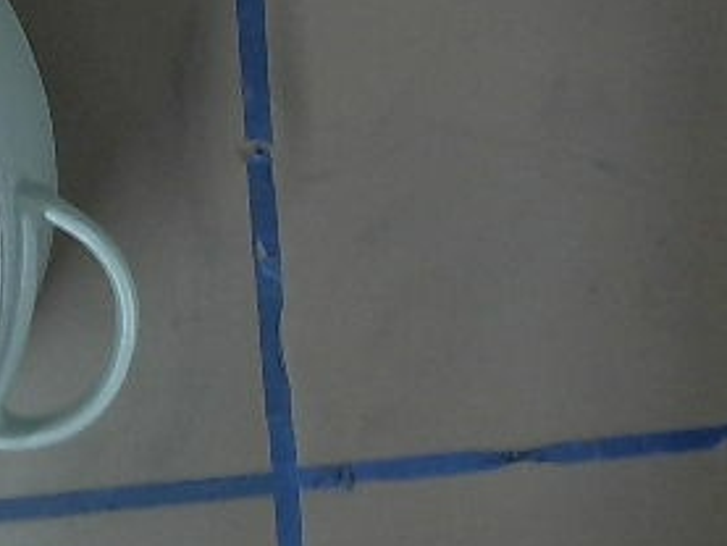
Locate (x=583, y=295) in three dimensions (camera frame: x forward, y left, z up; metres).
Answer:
(0.477, -0.083, -0.008)

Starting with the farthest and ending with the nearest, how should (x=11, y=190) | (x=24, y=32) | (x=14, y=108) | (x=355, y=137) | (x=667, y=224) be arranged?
1. (x=667, y=224)
2. (x=355, y=137)
3. (x=24, y=32)
4. (x=14, y=108)
5. (x=11, y=190)

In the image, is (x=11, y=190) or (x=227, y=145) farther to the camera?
(x=227, y=145)

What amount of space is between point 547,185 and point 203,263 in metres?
0.132

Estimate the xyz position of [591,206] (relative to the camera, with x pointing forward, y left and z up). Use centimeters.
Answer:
(46.8, -8.5, 2.6)

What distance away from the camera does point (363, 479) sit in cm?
48.2

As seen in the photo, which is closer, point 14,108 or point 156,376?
point 14,108

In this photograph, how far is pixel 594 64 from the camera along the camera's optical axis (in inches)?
17.85

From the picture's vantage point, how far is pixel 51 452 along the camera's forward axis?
45.9 centimetres

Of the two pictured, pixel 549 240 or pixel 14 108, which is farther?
pixel 549 240

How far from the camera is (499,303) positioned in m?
0.472

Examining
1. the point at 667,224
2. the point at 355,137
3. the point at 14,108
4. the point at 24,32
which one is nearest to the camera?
the point at 14,108

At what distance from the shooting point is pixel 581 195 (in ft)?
1.529

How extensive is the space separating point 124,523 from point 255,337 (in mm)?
89

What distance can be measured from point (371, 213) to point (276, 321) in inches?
2.12

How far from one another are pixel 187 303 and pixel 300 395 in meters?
0.056

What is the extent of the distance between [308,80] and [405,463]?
0.505ft

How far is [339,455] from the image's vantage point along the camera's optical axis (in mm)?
478

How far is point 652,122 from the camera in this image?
463 mm

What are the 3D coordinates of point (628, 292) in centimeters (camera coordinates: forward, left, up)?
(48.0, -10.1, -0.7)

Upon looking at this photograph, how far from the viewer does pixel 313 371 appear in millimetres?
467

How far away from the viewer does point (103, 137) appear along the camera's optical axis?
43.0cm

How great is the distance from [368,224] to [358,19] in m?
0.076
